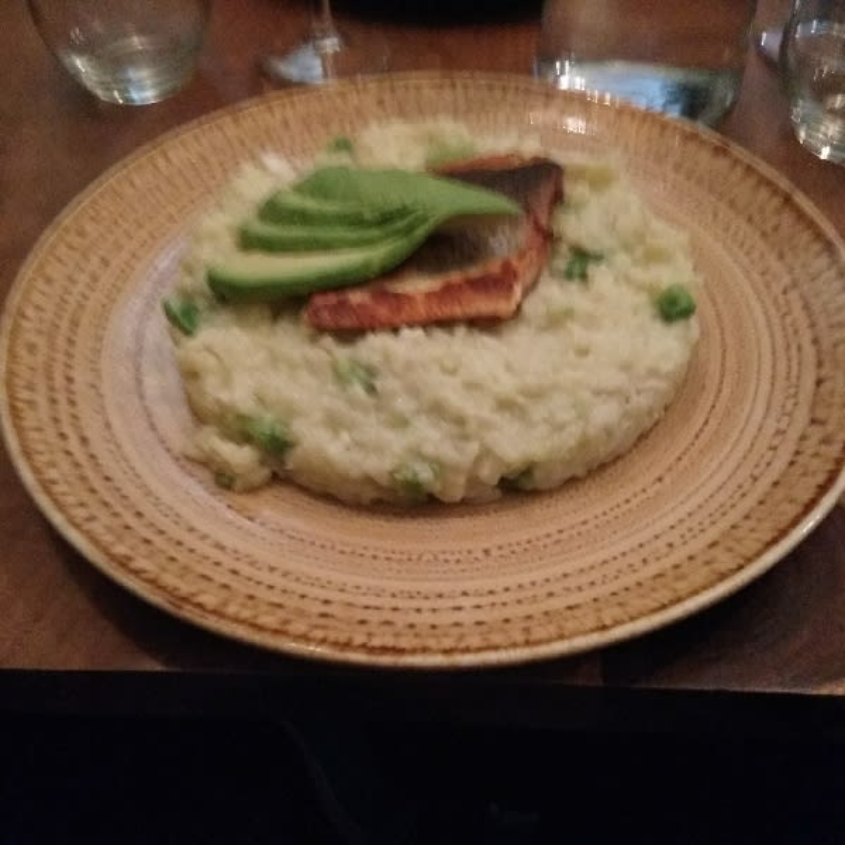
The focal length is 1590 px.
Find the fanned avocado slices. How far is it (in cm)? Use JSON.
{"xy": [334, 240], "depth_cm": 52.8}
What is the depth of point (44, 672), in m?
0.467
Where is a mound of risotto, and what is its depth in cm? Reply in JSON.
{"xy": [440, 369], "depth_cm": 50.5}
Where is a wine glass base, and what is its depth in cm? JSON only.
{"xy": [327, 61], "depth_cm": 73.7}
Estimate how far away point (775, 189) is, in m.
0.567
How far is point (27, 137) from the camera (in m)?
0.674
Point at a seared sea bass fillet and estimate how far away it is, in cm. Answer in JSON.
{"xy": [459, 259], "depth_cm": 54.0}
